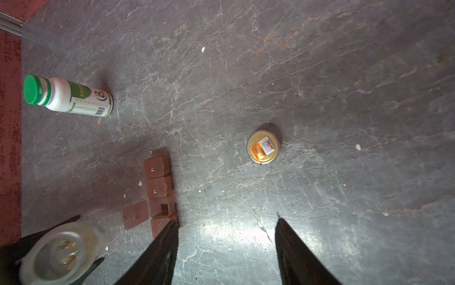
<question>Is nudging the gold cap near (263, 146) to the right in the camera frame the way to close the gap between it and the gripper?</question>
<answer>No.</answer>
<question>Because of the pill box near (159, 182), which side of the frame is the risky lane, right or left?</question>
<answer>Left.</answer>
